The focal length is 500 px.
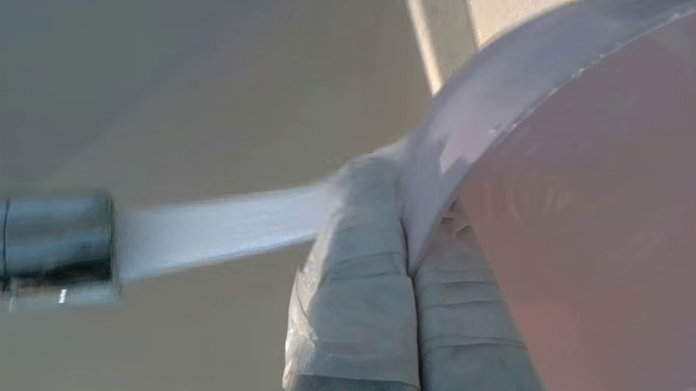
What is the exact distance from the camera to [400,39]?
0.461m

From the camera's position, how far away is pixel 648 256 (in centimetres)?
18.6

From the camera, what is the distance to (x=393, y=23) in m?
0.456

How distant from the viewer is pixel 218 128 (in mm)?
448

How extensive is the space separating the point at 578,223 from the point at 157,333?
429mm

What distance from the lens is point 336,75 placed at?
0.459m

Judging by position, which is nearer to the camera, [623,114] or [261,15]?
[623,114]

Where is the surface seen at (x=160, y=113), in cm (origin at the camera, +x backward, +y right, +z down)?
(-43.3, -16.2, -7.0)

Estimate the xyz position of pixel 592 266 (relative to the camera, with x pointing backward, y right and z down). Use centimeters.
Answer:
(-19.0, 9.3, 2.7)

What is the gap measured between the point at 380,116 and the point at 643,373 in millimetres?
342

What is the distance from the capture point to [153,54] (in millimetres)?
419

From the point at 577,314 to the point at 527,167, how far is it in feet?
0.207

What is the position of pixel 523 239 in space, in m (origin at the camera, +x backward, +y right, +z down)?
(-0.184, 0.065, 0.016)

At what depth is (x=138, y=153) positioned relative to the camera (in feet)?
1.437

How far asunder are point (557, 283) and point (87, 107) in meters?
0.390

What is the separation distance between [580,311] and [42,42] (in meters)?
0.424

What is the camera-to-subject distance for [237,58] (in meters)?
0.436

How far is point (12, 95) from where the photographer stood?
1.317 feet

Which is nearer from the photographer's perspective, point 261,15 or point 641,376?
point 641,376

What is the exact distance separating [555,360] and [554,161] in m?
0.074

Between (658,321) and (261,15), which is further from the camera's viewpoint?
(261,15)
